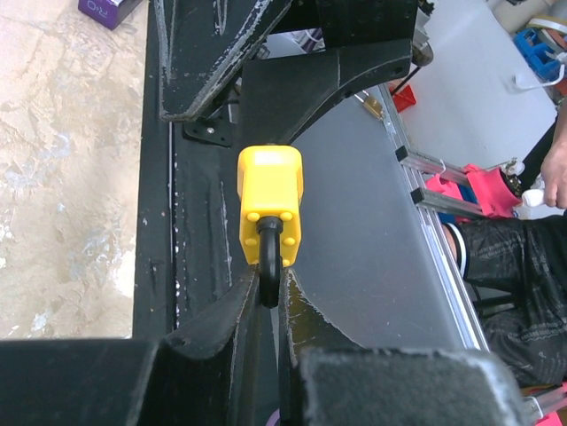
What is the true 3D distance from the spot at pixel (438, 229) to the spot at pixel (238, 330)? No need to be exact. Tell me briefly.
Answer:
Estimated: 74 centimetres.
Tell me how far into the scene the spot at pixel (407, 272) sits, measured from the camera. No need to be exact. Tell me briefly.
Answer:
Approximately 60 centimetres.
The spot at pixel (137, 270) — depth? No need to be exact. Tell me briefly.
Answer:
About 35 centimetres from the camera.
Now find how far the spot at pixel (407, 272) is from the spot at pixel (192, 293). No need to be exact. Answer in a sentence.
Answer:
That's roughly 39 centimetres.
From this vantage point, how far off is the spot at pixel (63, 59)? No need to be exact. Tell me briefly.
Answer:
Depth: 41 centimetres.
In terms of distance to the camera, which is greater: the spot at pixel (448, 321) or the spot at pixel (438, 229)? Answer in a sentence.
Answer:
I'd go with the spot at pixel (438, 229).
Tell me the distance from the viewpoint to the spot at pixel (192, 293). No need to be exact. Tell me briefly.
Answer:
Close to 37 centimetres.
